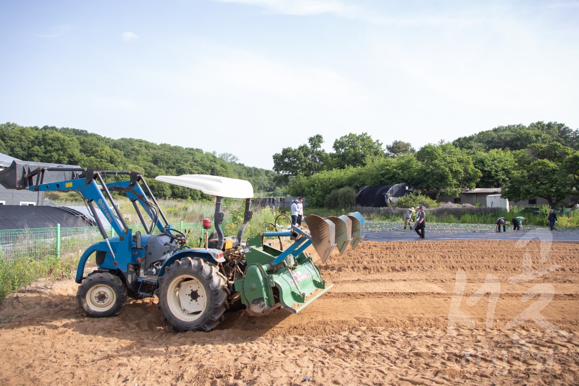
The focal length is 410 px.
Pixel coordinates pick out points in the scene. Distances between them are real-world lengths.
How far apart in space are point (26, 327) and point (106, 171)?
2.41 metres

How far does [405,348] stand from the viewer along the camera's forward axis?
179 inches

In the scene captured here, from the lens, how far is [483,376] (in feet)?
12.5

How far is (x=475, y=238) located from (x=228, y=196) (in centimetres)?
1240

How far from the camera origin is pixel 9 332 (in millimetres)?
5277

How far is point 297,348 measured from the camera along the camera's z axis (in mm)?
4668

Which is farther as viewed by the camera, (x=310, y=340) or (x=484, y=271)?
(x=484, y=271)

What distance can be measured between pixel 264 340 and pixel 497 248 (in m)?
9.43

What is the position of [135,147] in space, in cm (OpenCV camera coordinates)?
(-1870, -549, 4928)

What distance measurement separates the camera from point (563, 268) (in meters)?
9.21

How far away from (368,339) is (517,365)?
1549mm

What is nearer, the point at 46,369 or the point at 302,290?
the point at 46,369

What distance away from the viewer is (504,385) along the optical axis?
359cm

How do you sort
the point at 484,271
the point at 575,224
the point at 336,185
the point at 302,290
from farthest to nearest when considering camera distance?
the point at 336,185, the point at 575,224, the point at 484,271, the point at 302,290

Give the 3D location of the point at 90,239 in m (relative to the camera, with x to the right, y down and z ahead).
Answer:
(-4.75, 1.12, 9.68)

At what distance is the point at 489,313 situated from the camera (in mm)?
5758

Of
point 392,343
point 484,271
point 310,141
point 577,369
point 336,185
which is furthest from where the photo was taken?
point 310,141

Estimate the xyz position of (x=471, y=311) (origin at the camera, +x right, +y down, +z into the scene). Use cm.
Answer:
(265, 173, 591)

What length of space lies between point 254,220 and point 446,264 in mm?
8693

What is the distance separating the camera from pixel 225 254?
231 inches

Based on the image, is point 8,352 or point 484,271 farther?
point 484,271

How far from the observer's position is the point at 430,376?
379 centimetres

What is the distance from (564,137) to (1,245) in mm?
57143
